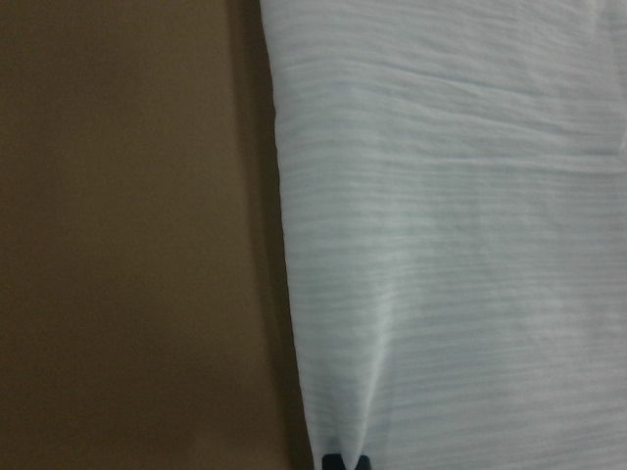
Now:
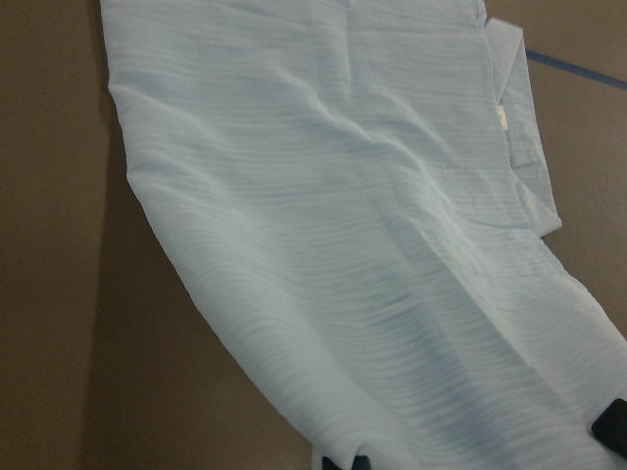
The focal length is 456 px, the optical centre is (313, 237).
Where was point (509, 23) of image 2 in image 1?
out of view
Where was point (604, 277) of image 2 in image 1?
out of view
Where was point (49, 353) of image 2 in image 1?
out of view
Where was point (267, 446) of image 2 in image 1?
out of view
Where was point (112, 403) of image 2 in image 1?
out of view
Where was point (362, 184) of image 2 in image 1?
out of view
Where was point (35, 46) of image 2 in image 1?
out of view
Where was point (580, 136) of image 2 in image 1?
out of view
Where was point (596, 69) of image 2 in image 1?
out of view
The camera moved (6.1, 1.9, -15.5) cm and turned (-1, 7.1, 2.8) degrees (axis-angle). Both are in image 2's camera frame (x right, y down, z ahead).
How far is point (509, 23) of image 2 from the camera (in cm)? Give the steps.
Match in image 1: out of view, so can't triangulate
Estimated depth ≈ 44.3 cm
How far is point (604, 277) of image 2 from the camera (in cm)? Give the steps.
Match in image 1: out of view, so can't triangulate
Estimated depth ≈ 44.9 cm
